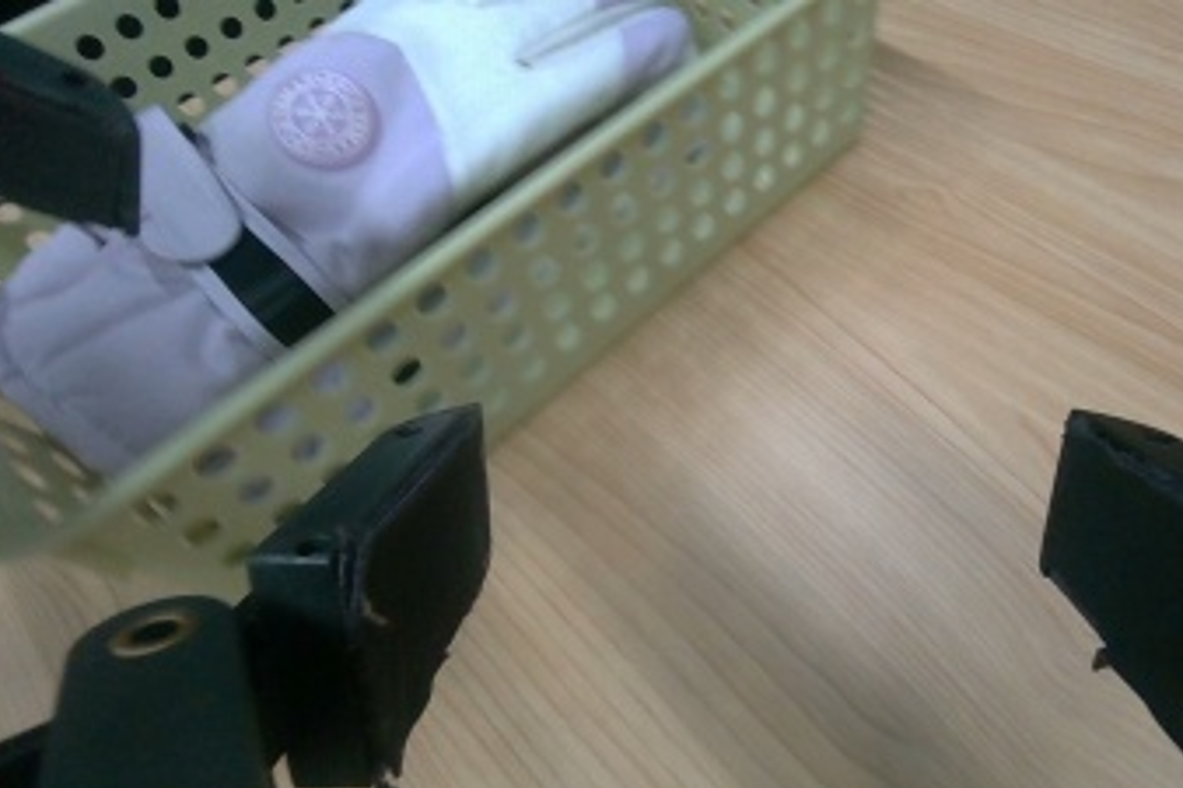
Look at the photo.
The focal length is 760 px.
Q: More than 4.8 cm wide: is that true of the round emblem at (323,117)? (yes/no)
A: No
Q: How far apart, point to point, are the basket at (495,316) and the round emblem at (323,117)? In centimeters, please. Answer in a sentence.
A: In the real scene, the basket at (495,316) and the round emblem at (323,117) are separated by 8.5 cm, point to point.
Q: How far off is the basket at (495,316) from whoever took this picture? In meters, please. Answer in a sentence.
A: The basket at (495,316) has a depth from the camera of 0.206 m.
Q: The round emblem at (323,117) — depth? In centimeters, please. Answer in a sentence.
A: From where the picture was taken, the round emblem at (323,117) is about 22.3 cm away.
